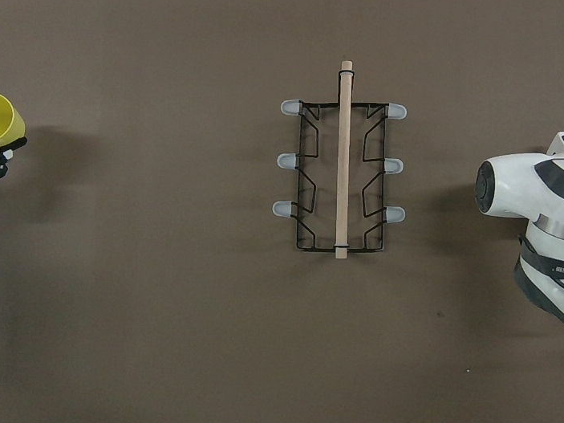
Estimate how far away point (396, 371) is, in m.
0.821
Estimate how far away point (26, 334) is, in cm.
82.1
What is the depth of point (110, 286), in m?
0.837
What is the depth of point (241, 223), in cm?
84.8
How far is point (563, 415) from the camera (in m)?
0.815
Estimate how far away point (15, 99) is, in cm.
87.2
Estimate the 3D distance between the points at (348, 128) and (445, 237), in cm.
27.0
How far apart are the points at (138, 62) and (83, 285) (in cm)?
35.7
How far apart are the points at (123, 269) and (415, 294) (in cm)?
44.7
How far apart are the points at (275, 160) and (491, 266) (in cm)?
37.0
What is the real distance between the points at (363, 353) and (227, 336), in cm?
20.8
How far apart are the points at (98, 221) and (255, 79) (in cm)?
32.8
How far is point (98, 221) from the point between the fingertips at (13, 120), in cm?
18.8
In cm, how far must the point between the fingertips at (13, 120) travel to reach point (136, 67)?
19.4
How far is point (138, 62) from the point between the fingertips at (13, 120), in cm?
20.0
